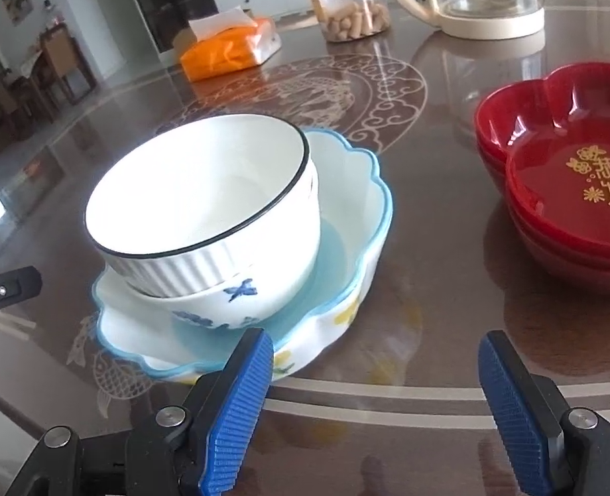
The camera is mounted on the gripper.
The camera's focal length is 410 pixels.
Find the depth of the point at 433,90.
35.4 cm
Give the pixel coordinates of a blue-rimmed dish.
357,216
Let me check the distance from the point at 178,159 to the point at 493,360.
19.2 cm
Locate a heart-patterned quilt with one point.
No heart-patterned quilt in view, so I can't say.
